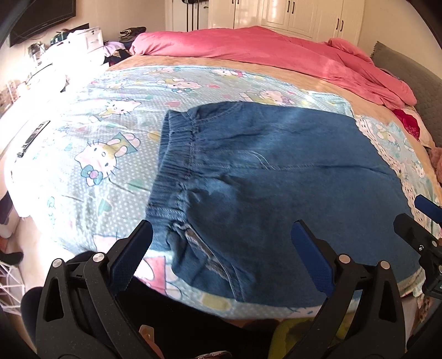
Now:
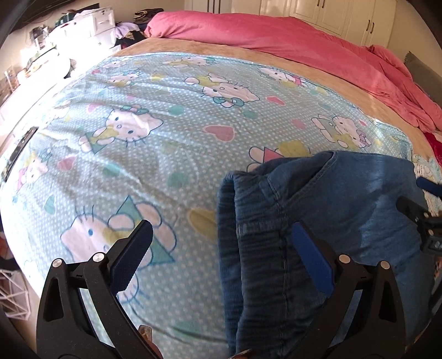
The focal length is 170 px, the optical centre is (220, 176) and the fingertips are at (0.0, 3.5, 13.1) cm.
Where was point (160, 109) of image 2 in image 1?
[140, 98]
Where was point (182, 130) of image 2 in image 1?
[151, 105]
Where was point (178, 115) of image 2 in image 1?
[150, 99]
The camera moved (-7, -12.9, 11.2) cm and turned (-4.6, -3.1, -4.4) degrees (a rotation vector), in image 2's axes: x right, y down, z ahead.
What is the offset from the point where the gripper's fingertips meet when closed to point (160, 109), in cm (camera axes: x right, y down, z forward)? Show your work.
Match in image 1: (140, 98)
Lens distortion: too large to triangulate
Depth by eye ≈ 22.3 cm
Right of the camera ≈ -8.8 cm
Down from the camera ≈ -9.6 cm
From the fingertips = (right, down, depth) - fingertips = (-8.8, -9.6, 22.3) - (0.0, 3.5, 13.1) = (-8.8, -13.1, 9.2) cm
Would the fingertips close on that exact spot? no
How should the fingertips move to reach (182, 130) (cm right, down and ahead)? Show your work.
Match in image 1: (151, 105)
Lens distortion: too large to triangulate
Depth by eye ≈ 20.0 cm
Right of the camera ≈ -4.7 cm
Down from the camera ≈ -5.6 cm
From the fingertips = (right, down, depth) - fingertips = (-4.7, -5.6, 20.0) - (0.0, 3.5, 13.1) = (-4.7, -9.1, 6.9) cm
Would the fingertips close on that exact spot? no
